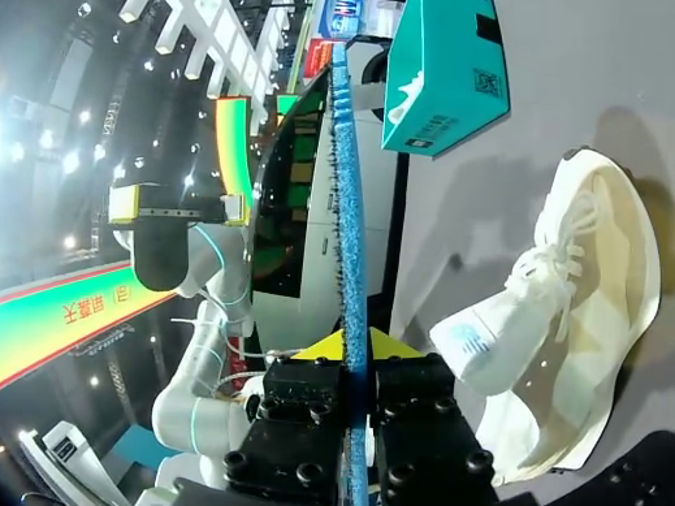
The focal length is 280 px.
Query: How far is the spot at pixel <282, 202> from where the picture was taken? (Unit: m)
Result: 2.638 m
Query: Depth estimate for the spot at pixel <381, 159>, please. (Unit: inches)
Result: 97.4 in
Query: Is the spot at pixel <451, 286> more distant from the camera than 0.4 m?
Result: yes
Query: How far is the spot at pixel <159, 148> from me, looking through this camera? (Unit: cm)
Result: 480.8 cm
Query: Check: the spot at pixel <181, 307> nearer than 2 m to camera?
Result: no
